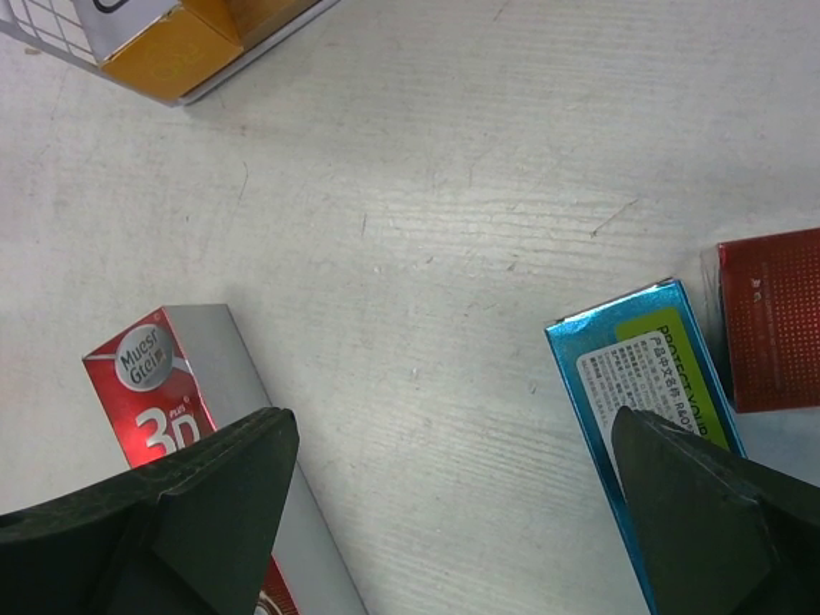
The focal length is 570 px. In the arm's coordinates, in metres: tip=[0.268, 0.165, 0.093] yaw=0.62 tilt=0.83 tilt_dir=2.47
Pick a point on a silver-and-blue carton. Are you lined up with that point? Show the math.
Silver-and-blue carton: at (632, 351)
Where the gripper would land if lowered straight down: (512, 370)
Gap right in the image ≈ 0.048 m
Gap up in the image ≈ 0.014 m
Image right, in the arm's axes = (cos(yaw), sin(yaw)) = (cos(0.62), sin(0.62)) = (0.814, 0.581)
Image up, in the arm's axes = (-sin(yaw), cos(yaw)) = (-0.581, 0.814)
Move = gap right * image right + gap up * image up = 0.048 * (0.814, 0.581) + 0.014 * (-0.581, 0.814) = (0.031, 0.039) m
Goal = tip + move = (0.268, 0.165) + (0.031, 0.039) = (0.299, 0.204) m
Length of the move = sqrt(0.031^2 + 0.039^2) = 0.050 m
Lined up (within 0.02 m)? 0.050 >= 0.02, so no
